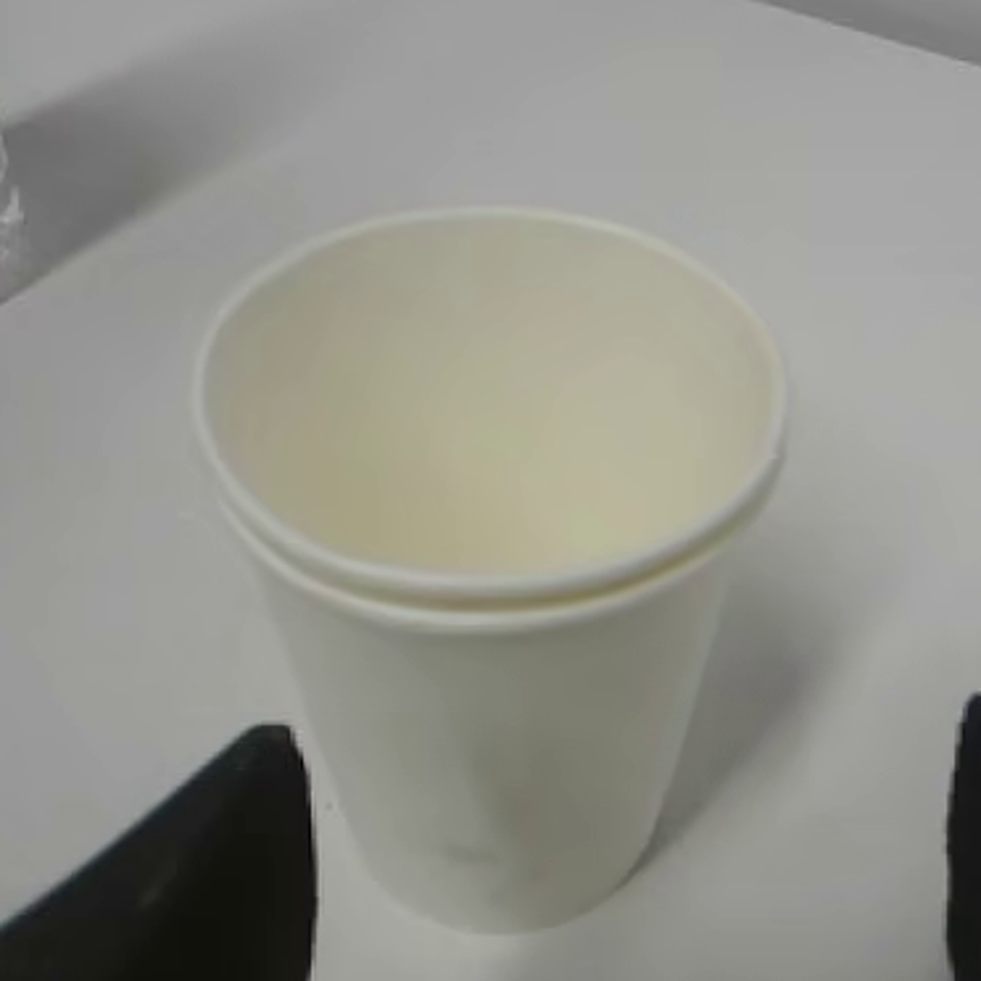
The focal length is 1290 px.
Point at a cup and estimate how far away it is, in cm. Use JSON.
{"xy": [486, 618], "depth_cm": 13.2}
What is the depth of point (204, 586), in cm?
23.7
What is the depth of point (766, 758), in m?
0.21
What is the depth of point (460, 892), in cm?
18.1
